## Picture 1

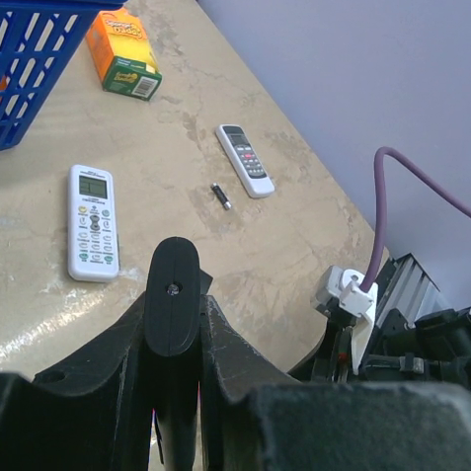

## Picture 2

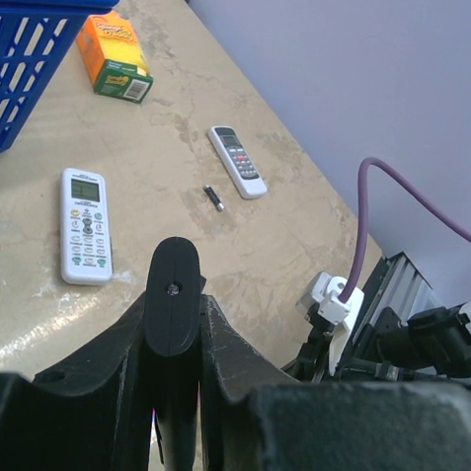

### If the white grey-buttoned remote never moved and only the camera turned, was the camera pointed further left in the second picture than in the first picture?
yes

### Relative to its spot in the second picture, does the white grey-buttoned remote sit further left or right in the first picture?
left

